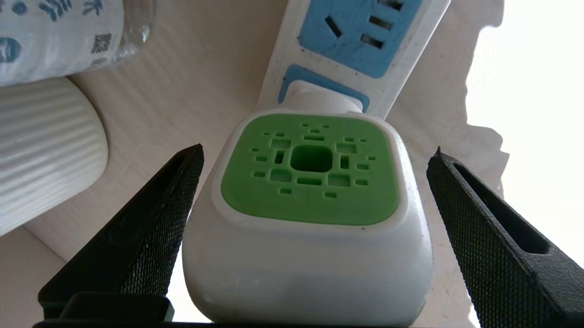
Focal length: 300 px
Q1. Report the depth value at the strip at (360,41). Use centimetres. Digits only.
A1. 10.7

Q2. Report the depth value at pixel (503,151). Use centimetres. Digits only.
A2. 13.0

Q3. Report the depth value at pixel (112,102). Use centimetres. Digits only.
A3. 16.6

